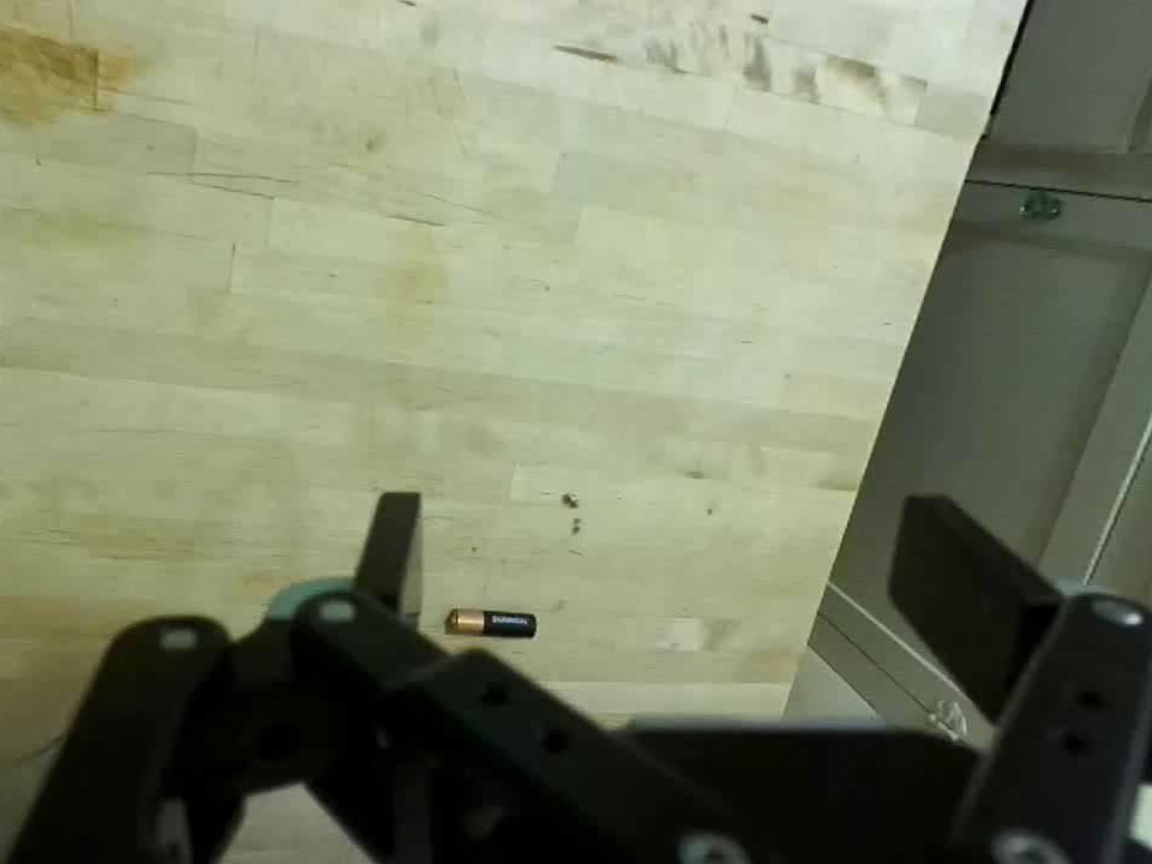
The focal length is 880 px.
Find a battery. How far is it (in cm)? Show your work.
Position in the image: (492, 623)
Edges: (444, 621), (536, 626)
Size in pixels = √((536 − 444)² + (626 − 621)²) = 92 px
Actual size ≈ 5.3 cm
Distance from the camera = focal length × actual size / size in pixels = 880 × 5.3 / 92 = 50.7 cm
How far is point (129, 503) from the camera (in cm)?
43.2
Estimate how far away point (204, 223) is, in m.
0.396
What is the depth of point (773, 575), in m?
0.554
